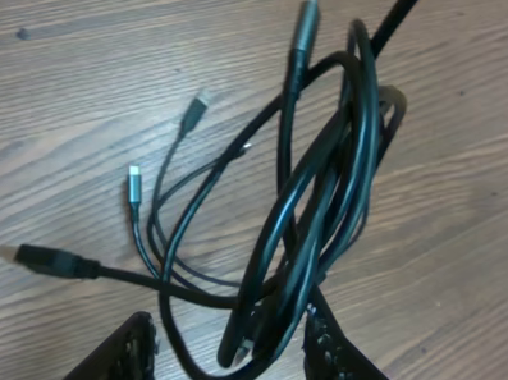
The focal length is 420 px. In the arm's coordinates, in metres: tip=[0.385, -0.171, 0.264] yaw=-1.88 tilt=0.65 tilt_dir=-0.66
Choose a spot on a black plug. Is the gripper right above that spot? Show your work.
Black plug: at (46, 261)
Where the gripper would land: (155, 272)
Error right in the picture ≈ -0.086 m
Error up in the picture ≈ 0.009 m
Picture right, in the arm's axes = (cos(yaw), sin(yaw)) = (cos(-1.88), sin(-1.88)) = (-0.304, -0.953)
Picture up, in the arm's axes = (-sin(yaw), cos(yaw)) = (0.953, -0.304)
Move = error right × picture right + error up × picture up = -0.086 × (-0.304, -0.953) + 0.009 × (0.953, -0.304) = (0.035, 0.079) m
New position = tip + move = (0.385, -0.171) + (0.035, 0.079) = (0.420, -0.092) m
Distance to move = √(0.035² + 0.079²) = 0.086 m
Lined up (within 0.02 m)? 0.086 ≥ 0.02, so no
